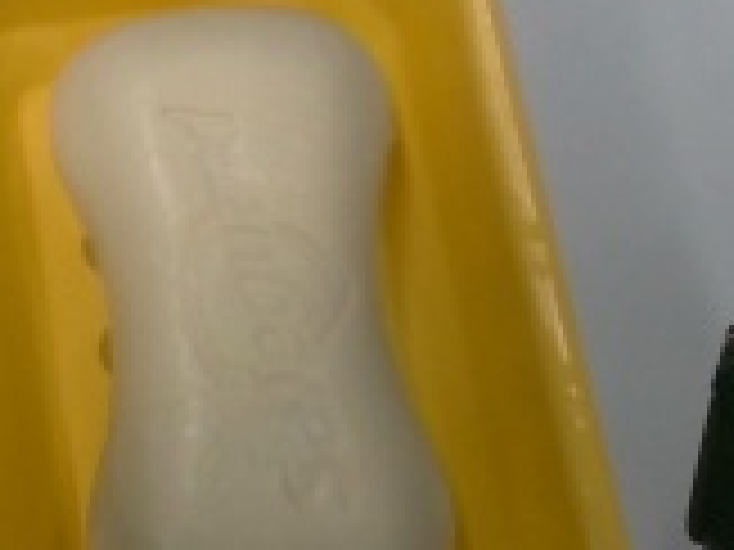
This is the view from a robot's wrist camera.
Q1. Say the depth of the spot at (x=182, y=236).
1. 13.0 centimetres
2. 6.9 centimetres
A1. 1

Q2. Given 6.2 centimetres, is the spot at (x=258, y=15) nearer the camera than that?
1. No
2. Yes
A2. 1

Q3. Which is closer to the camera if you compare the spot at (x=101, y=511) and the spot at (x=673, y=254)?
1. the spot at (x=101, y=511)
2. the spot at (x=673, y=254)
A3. 1

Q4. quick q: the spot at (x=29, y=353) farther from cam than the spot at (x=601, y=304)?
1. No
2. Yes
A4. 1

